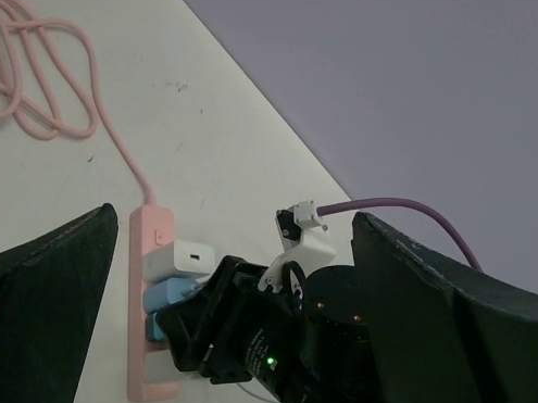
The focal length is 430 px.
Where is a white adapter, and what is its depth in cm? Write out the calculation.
Position in the image: (183, 259)
Opposite edges: (143, 264), (214, 255)
Size in the image = sqrt((214 - 143)^2 + (264 - 255)^2) = 72 px
Real size: about 7.4 cm
Depth = focal length * real size / size in the image = 430 * 7.4 / 72 = 44.2 cm
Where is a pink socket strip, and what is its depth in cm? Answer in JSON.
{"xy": [151, 230], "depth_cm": 47.5}
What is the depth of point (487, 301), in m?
0.073
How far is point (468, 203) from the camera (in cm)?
84.4
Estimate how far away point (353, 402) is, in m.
0.259
